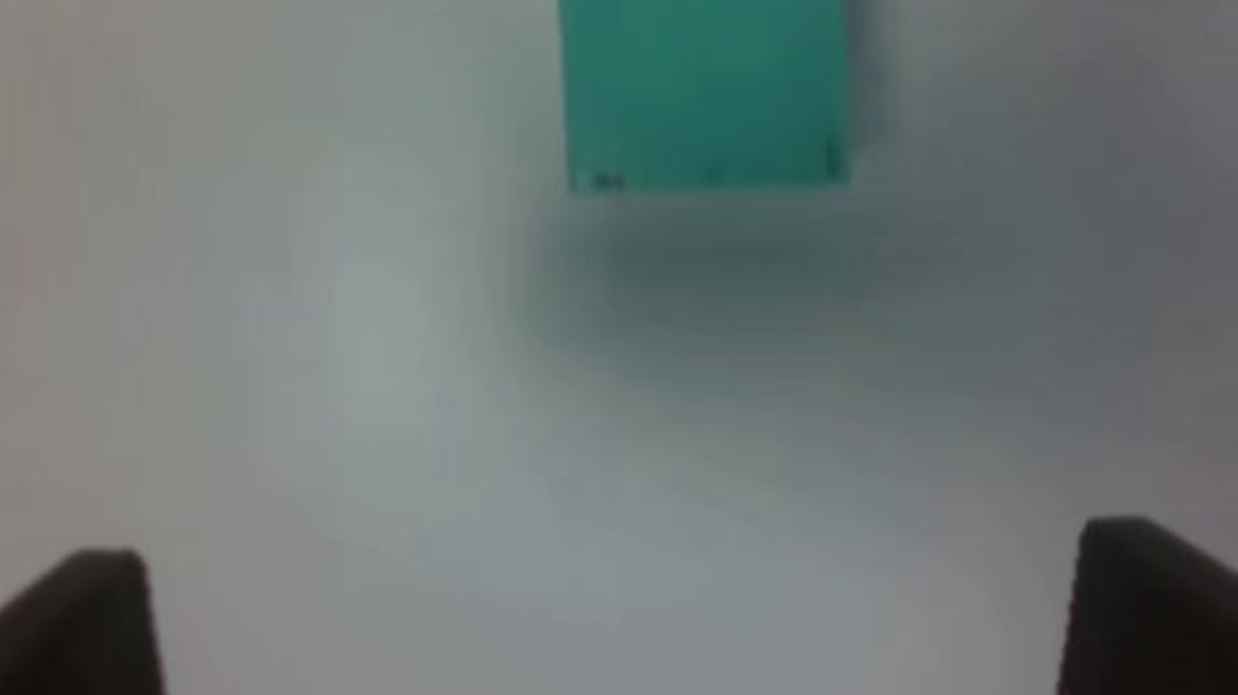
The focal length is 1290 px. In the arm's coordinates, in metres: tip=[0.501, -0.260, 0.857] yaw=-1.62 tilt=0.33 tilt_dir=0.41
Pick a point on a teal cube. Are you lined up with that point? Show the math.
Teal cube: at (706, 39)
Going straight down, the gripper lands at: (665, 396)
Offset right in the picture ≈ 0.008 m
Offset up in the picture ≈ 0.058 m
Picture right, in the arm's axes = (cos(yaw), sin(yaw)) = (cos(-1.62), sin(-1.62)) = (-0.049, -0.999)
Picture up, in the arm's axes = (-sin(yaw), cos(yaw)) = (0.999, -0.049)
Move = offset right * picture right + offset up * picture up = 0.008 * (-0.049, -0.999) + 0.058 * (0.999, -0.049) = (0.058, -0.011) m
New position = tip + move = (0.501, -0.260) + (0.058, -0.011) = (0.559, -0.271) m
Distance to move = sqrt(0.058^2 + (-0.011)^2) = 0.059 m
Lined up (within 0.02 m)? 0.059 >= 0.02, so no
